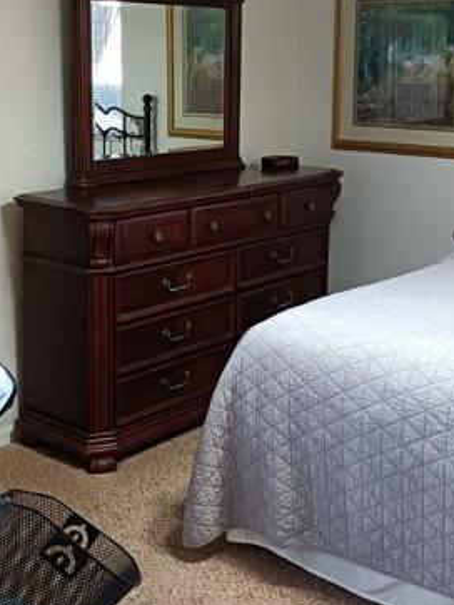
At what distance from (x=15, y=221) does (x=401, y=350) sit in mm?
1753

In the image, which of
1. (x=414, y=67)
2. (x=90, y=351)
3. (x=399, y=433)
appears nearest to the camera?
(x=399, y=433)

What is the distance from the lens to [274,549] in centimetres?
285

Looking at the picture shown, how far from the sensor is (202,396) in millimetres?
3925

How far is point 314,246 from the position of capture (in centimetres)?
441

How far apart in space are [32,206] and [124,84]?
2.29 ft

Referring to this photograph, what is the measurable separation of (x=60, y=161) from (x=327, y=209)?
1363mm

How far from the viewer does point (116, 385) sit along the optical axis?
3.54 metres

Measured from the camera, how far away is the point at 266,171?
4.43 meters

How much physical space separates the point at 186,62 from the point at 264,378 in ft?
6.24

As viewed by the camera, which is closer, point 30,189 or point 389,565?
point 389,565

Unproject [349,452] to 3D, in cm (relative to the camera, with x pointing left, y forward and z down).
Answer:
(-33, 257, 40)

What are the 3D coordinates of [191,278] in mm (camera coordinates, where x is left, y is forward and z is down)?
(145, 3747, -100)

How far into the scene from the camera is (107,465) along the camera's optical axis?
3533 millimetres

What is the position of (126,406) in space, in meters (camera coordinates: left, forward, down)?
(0.39, 3.60, 0.40)

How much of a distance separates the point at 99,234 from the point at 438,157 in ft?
6.16

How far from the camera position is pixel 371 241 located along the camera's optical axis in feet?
15.6

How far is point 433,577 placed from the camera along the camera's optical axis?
8.13 feet

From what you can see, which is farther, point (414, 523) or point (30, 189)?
point (30, 189)

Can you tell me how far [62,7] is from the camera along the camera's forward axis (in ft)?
11.9

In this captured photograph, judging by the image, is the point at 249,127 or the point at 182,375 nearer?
the point at 182,375

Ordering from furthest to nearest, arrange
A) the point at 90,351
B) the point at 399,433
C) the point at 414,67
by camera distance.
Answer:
the point at 414,67, the point at 90,351, the point at 399,433

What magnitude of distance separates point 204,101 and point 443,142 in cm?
115
